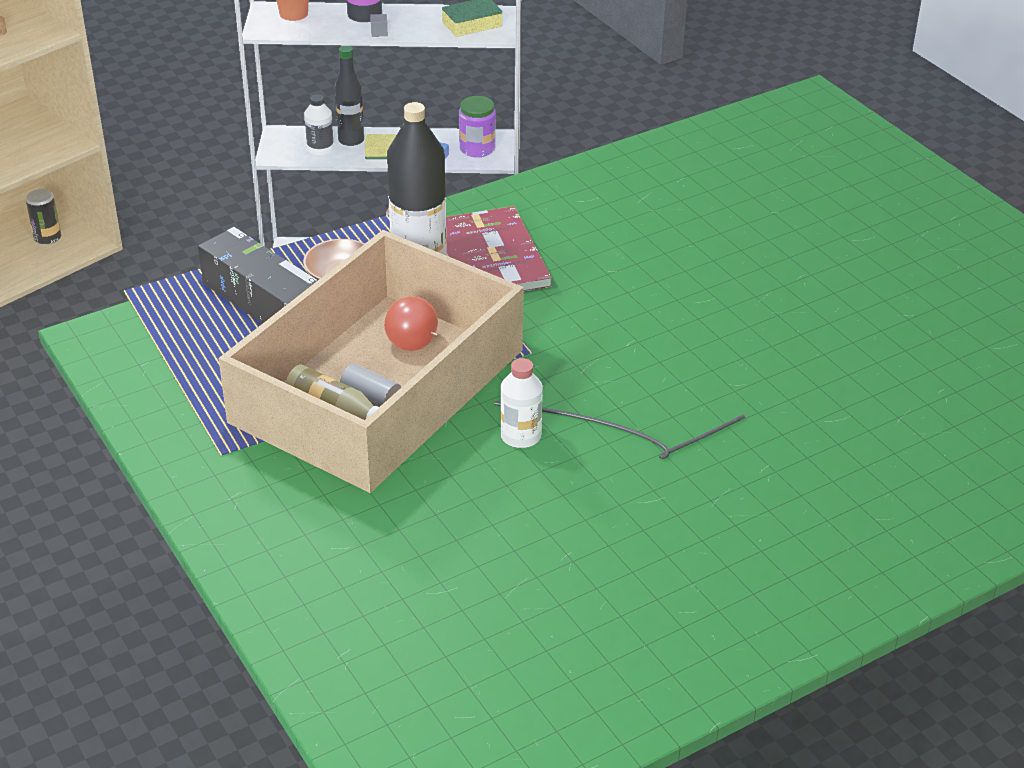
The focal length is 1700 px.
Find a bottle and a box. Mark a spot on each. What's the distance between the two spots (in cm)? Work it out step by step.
Bottle: pixel (330, 391), depth ≈ 243.0 cm
Box: pixel (250, 274), depth ≈ 260.1 cm
Gap in the image plane ≈ 22.8 cm
Depth gap = 260.1 - 243.0 = 17.1 cm
Total distance = sqrt(gap in the image plane^2 + depth gap^2) = sqrt(22.8^2 + 17.1^2) = 28.5 cm
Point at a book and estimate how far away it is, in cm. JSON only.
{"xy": [497, 246], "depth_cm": 276.2}
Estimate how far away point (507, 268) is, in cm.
271.6
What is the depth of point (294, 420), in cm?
235.1
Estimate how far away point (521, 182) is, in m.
2.94
